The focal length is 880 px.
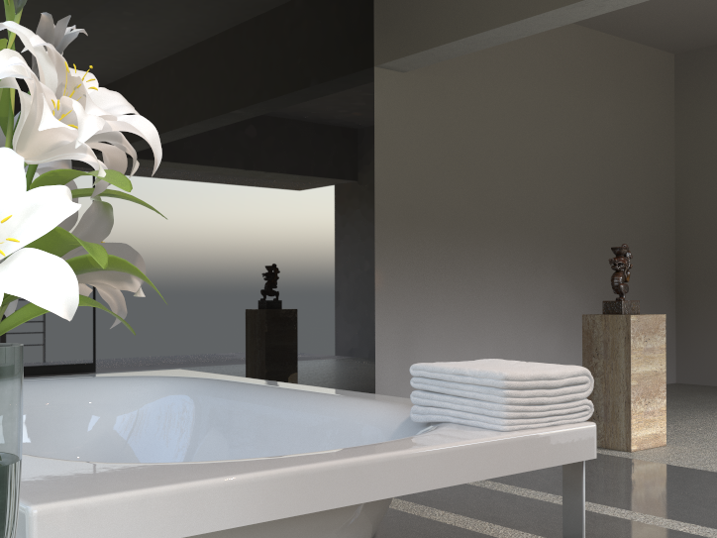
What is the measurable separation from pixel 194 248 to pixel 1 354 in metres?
4.01

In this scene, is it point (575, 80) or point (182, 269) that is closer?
point (182, 269)

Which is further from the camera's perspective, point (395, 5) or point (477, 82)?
point (477, 82)

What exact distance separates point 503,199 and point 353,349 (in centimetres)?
182

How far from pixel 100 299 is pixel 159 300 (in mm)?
348

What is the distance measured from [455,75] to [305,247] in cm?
185

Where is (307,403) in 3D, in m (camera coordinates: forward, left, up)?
(2.60, 0.15, -0.40)

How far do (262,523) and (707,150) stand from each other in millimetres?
7262

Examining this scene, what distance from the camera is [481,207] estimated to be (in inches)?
256

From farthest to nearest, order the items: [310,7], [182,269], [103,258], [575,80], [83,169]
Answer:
[575,80] > [310,7] > [182,269] > [83,169] > [103,258]

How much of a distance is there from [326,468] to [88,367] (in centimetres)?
326

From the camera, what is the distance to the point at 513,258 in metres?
6.72

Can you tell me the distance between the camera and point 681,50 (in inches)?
320

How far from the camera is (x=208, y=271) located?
497 centimetres

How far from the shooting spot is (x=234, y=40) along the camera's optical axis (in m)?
5.13

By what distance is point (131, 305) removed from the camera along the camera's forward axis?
465cm

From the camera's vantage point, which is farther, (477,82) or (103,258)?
(477,82)

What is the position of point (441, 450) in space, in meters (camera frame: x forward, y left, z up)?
(1.72, -0.16, -0.35)

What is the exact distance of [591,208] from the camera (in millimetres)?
7380

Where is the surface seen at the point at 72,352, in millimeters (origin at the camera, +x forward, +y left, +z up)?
(4434, 1470, -428)

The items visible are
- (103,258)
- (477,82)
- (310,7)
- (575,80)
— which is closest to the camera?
(103,258)

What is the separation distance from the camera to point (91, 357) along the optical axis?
4497 millimetres

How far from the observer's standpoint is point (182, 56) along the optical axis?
4908mm
